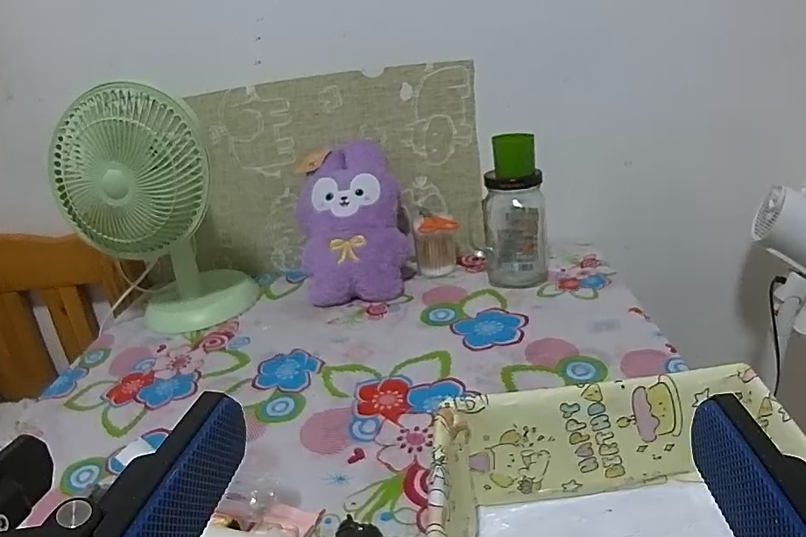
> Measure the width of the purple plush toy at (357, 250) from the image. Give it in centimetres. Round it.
13 centimetres
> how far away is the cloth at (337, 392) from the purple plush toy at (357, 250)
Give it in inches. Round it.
9 inches
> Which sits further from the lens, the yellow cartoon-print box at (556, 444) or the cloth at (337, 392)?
The cloth
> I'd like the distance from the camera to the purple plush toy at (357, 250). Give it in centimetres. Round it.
66 centimetres
